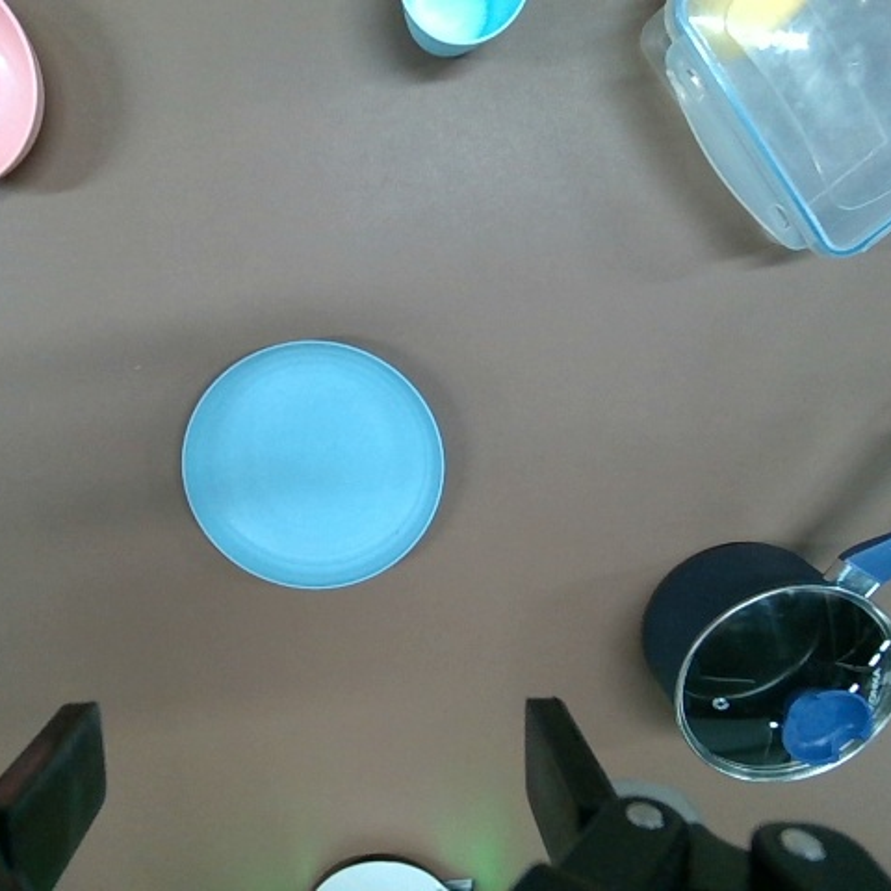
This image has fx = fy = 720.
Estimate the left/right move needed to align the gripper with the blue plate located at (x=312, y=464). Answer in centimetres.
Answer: 2.6 centimetres left.
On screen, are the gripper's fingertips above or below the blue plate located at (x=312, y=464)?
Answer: Below.
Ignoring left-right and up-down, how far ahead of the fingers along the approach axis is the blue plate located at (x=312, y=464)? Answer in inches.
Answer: 16.1 inches.
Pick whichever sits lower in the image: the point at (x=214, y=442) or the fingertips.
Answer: The fingertips.
